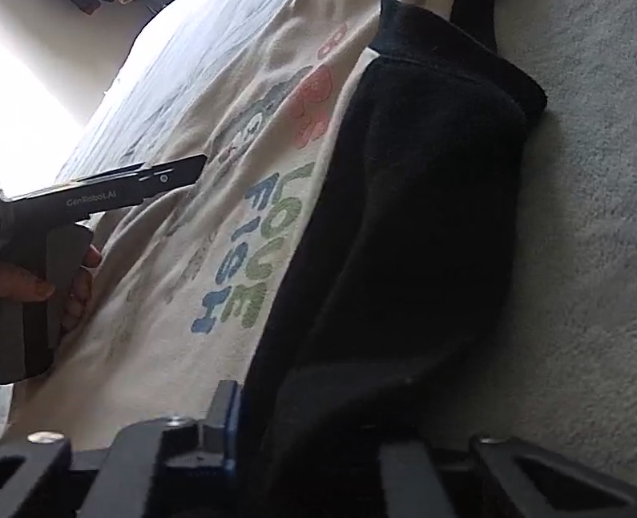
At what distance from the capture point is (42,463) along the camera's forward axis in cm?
7.6

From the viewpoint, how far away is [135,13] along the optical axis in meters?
2.727

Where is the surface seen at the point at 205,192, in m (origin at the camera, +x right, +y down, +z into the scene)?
(-0.066, -0.039, 0.346)

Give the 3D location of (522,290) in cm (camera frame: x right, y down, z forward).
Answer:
(4.5, 0.7, 12.6)

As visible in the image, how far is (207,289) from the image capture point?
26.7cm

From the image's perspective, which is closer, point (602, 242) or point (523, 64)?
point (602, 242)

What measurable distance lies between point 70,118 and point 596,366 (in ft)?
8.498

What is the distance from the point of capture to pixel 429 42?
14.8 cm

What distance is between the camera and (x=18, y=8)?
2.300 meters

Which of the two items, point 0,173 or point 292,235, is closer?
point 292,235

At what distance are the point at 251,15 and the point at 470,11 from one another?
18.29 inches

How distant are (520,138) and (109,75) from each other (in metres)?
2.749

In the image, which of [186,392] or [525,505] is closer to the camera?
[525,505]

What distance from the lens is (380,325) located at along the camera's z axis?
0.118m

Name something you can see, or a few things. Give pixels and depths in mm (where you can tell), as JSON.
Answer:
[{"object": "cream cloth", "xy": [231, 88]}, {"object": "black sleeve", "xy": [391, 232], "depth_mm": 121}]

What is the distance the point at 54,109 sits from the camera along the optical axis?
231.1 centimetres

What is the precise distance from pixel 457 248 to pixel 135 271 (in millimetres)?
295

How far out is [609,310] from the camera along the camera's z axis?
11.1 centimetres
